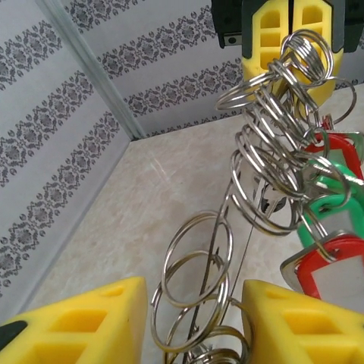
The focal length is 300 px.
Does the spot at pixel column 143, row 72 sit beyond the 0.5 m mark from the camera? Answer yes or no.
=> Yes
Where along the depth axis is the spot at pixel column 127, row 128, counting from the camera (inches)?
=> 37.4 in
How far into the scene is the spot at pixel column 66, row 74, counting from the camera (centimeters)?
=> 78.6 cm
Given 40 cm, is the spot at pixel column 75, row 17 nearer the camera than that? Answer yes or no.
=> No
